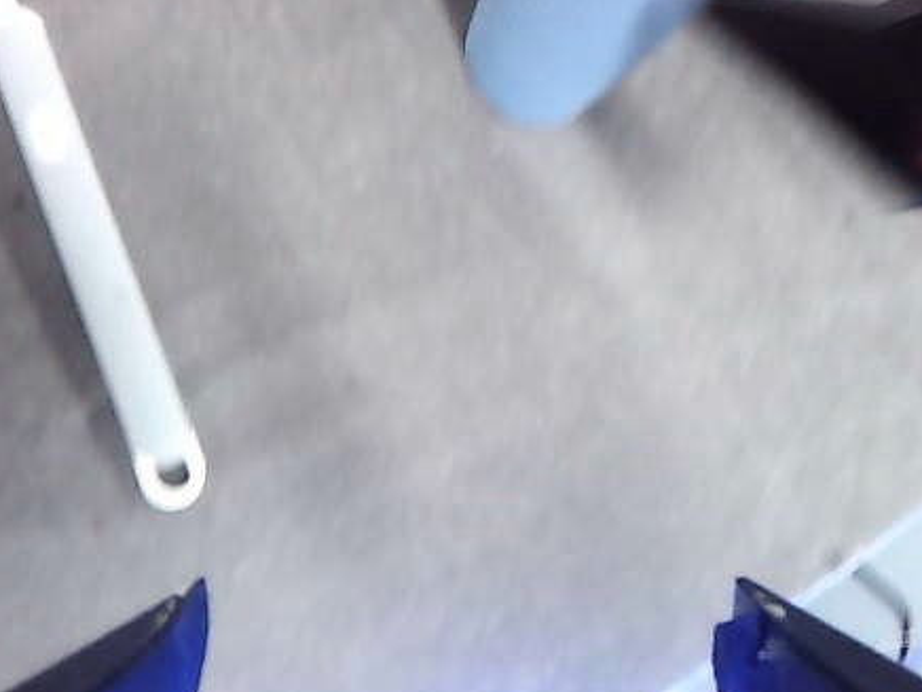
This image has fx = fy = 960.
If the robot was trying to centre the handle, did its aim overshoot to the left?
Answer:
no
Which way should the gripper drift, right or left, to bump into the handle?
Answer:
left
